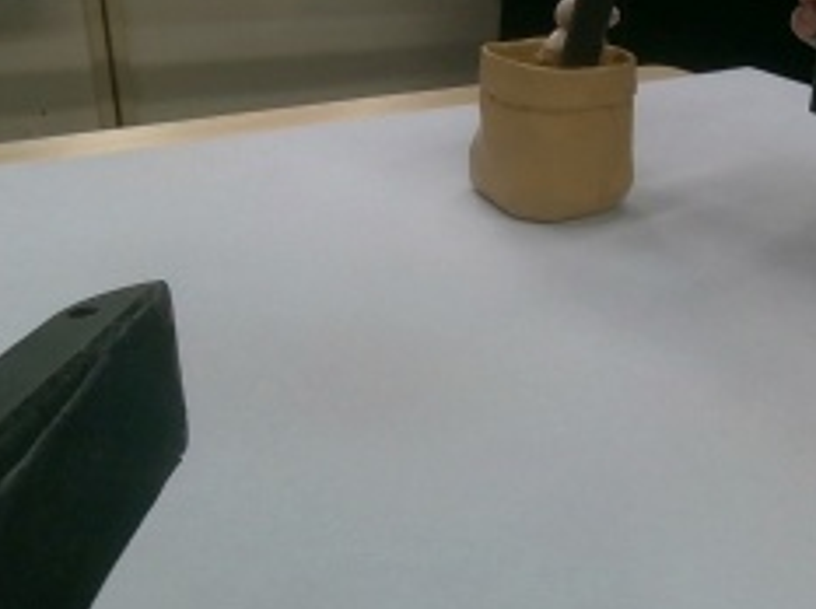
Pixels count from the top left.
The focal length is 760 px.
Set the gripper width for the tan pot located at 551,148: how wide is it? Roughly is fine. Reply in plain English.
=> The tan pot located at 551,148 has a width of 0.07 m.
What's the distance to the tan pot located at 551,148 from the camera position? Roughly is fine. Reply in plain English.
=> The tan pot located at 551,148 sits 0.36 m from the camera.
